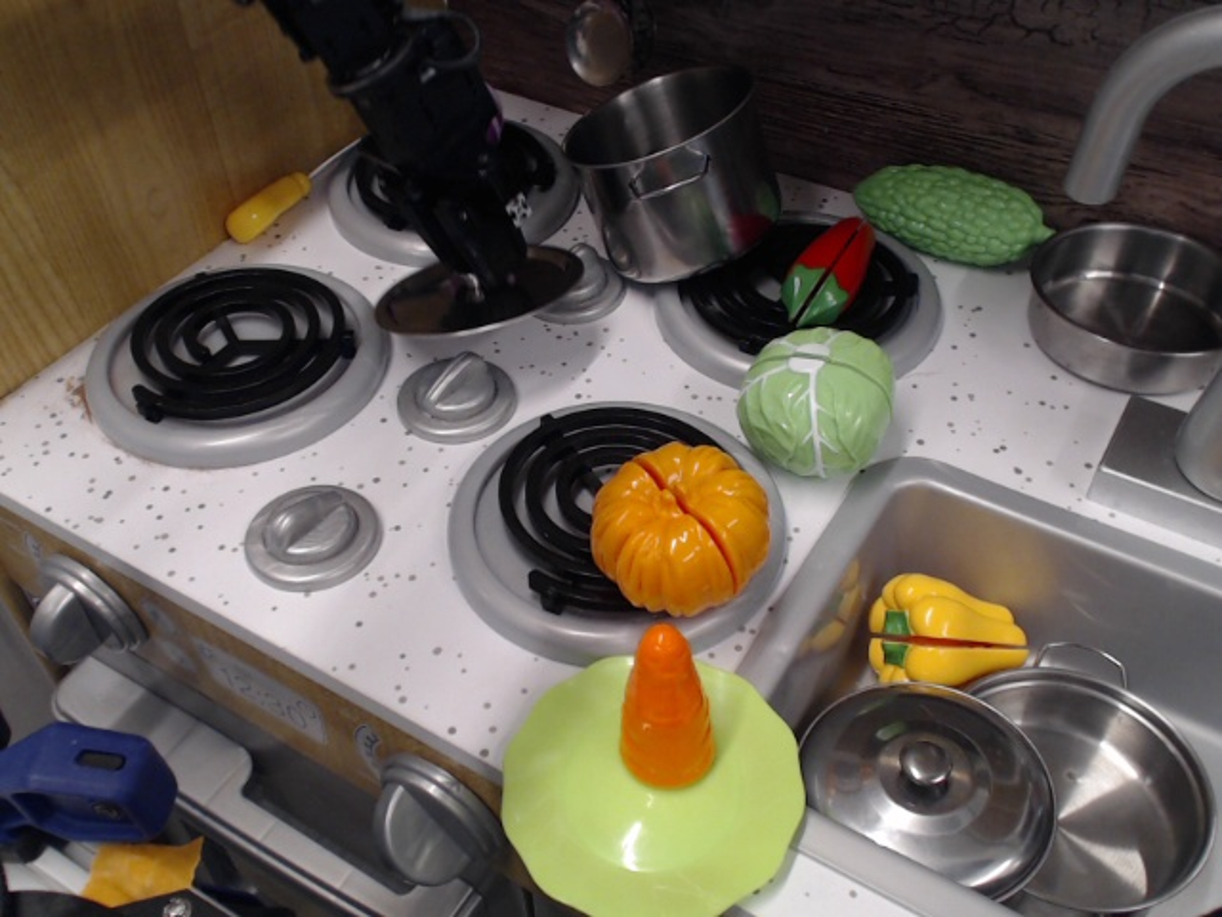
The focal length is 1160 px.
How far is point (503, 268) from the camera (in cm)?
52.5
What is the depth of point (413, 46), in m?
0.464
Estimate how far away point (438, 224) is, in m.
0.527
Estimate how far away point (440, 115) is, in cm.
48.2
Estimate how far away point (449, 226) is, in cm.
49.9
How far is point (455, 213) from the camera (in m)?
0.489
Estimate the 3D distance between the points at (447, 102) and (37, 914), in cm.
34.1
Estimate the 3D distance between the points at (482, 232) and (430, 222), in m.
0.036
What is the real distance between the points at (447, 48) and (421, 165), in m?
0.048
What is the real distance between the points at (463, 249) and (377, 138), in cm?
5.8
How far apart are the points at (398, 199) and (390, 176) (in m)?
0.026
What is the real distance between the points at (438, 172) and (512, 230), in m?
0.050
